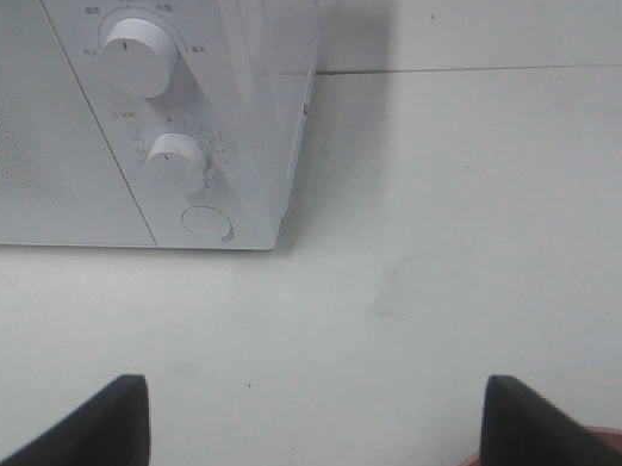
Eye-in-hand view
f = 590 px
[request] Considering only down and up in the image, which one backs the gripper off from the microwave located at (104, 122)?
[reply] down
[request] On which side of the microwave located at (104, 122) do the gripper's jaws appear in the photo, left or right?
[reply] right
